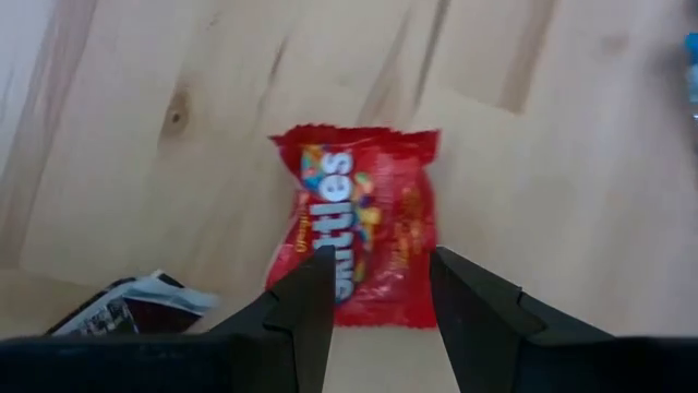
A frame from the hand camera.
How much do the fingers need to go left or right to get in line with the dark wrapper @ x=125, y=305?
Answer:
Around 8.4 centimeters left.
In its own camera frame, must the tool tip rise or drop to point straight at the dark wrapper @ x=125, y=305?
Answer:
Move the hand down.
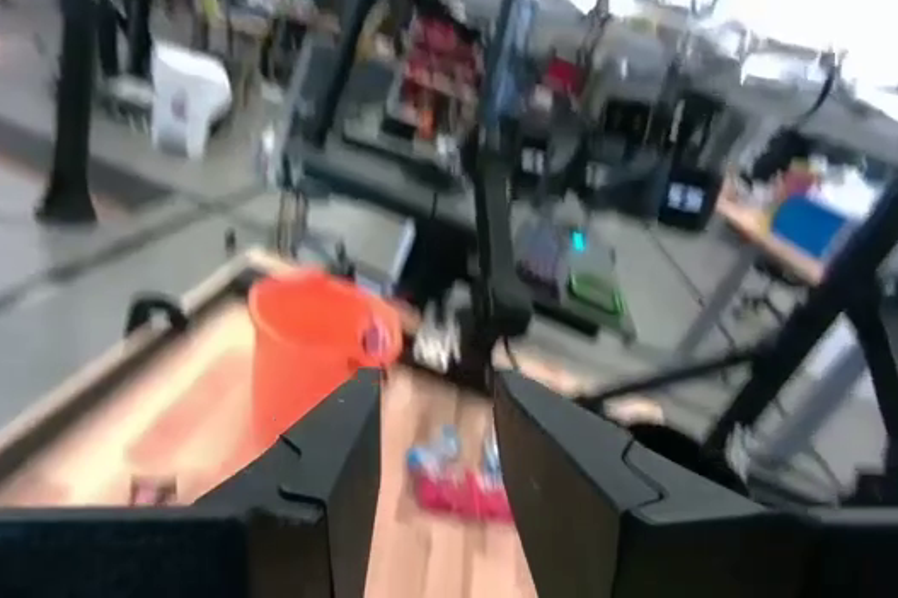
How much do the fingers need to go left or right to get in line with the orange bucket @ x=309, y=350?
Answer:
Around 8.8 centimeters left.
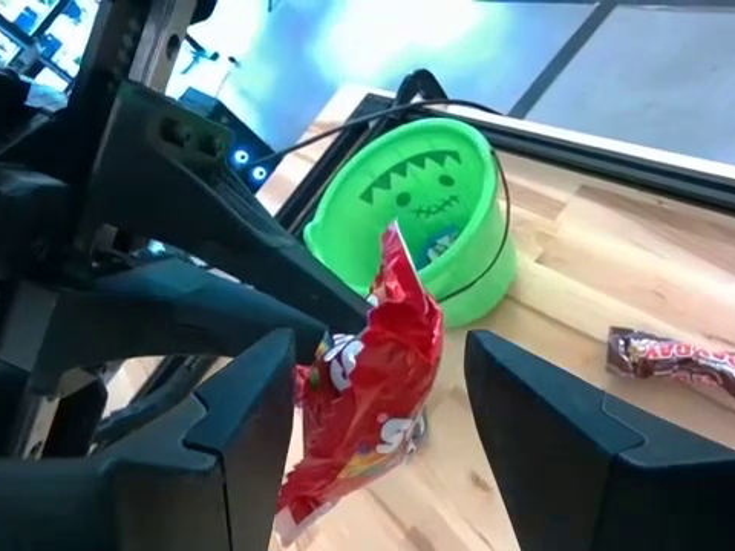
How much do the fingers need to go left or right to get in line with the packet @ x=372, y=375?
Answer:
Around 0.5 centimeters left.
